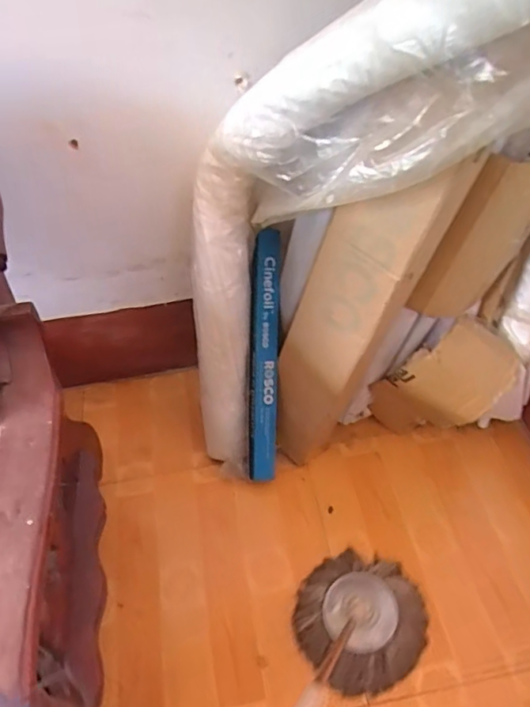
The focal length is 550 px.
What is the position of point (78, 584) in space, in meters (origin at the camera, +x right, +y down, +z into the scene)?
(-0.346, 0.428, 1.021)

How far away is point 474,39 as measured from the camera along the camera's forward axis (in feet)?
2.31

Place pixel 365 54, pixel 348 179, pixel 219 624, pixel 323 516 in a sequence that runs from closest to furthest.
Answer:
pixel 365 54, pixel 348 179, pixel 219 624, pixel 323 516

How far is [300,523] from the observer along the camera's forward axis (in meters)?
1.35

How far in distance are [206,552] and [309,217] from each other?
0.82m

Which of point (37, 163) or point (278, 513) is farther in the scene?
point (278, 513)

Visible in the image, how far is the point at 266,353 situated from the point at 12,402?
59.7cm

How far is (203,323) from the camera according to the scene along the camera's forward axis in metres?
1.31

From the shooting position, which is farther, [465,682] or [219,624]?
[219,624]

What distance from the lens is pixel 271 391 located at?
4.451 feet

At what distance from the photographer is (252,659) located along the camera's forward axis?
1163 millimetres

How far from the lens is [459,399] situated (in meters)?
1.29

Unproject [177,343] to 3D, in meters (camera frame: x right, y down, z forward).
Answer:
(-0.253, -0.029, 1.593)

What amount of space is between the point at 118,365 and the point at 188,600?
690mm

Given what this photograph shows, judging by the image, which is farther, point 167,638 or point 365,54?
point 167,638

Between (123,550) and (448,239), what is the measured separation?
1.02 m

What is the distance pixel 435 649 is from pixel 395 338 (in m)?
0.67

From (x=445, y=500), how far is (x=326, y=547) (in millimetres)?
310

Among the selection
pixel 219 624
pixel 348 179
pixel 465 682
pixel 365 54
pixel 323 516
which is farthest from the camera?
pixel 323 516

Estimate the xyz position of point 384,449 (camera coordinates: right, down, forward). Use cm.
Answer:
(30.9, 24.8, 141.8)

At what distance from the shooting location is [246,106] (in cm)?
100.7

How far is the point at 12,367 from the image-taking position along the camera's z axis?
3.168ft

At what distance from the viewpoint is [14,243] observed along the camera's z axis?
1.28 meters
